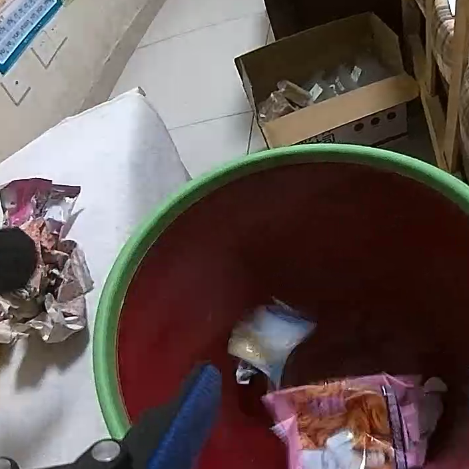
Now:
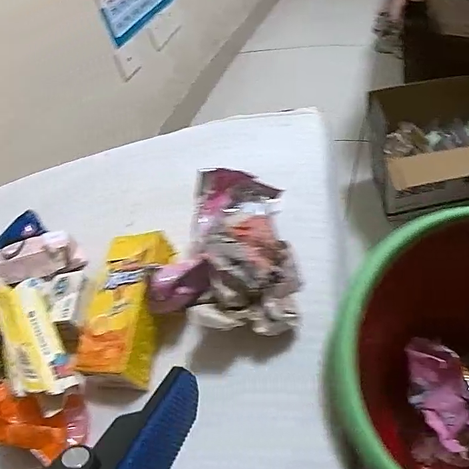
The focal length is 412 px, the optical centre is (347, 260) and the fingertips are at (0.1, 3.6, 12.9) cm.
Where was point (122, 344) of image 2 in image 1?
out of view
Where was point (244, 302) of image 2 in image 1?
[34, 312]
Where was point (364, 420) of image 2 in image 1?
[118, 421]
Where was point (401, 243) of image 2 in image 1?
[165, 214]
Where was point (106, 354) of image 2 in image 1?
out of view
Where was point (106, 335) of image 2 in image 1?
out of view
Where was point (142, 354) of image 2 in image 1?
out of view
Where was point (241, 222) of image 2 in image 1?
[36, 229]
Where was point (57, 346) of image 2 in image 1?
out of view
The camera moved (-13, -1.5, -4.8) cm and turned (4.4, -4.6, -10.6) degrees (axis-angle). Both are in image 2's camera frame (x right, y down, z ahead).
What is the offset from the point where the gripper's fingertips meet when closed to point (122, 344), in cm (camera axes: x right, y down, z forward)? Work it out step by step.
Match in image 1: out of view, so can't triangulate
Estimated depth ~ 26.9 cm
Right of the camera ~ -16.8 cm
Down from the camera ~ 6.3 cm
From the fingertips = (right, down, depth) - fingertips = (-16.8, 6.3, 26.9) - (0.1, 3.6, 12.9) = (-16.9, 2.7, 14.0) cm
Between the fingers? no
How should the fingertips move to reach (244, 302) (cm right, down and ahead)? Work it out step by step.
Match in image 1: (34, 312)
Lens distortion: too large to triangulate
Estimated depth ~ 27.7 cm
Right of the camera ~ -7.1 cm
Down from the camera ~ 2.9 cm
From the fingertips = (right, down, depth) - fingertips = (-7.1, 2.9, 27.7) - (0.1, 3.6, 12.9) = (-7.2, -0.7, 14.8) cm
Between the fingers? no
